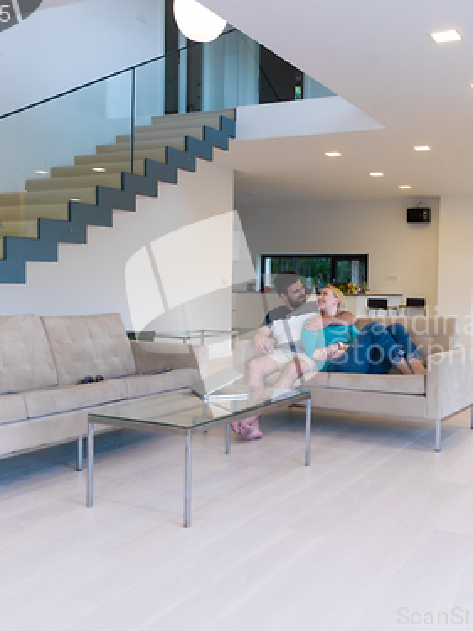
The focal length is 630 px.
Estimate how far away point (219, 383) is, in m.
3.775
